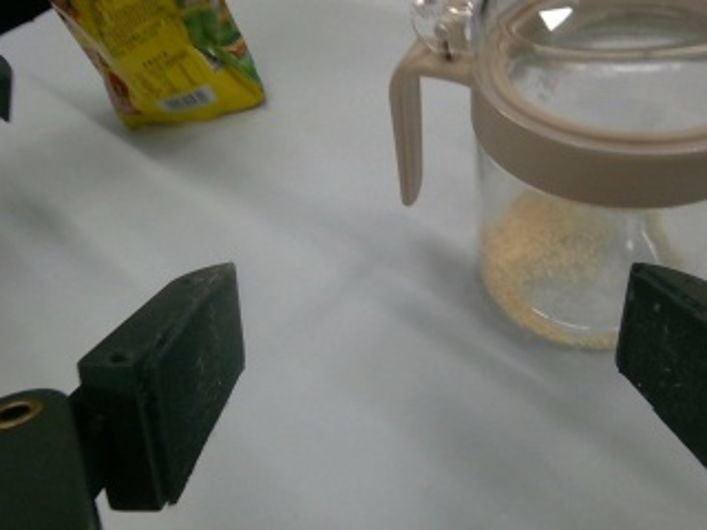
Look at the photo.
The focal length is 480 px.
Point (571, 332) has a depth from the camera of 6.6 inches.
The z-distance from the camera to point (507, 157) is 4.6 inches.
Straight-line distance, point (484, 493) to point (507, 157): 4.0 inches.
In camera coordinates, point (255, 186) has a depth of 10.2 inches.
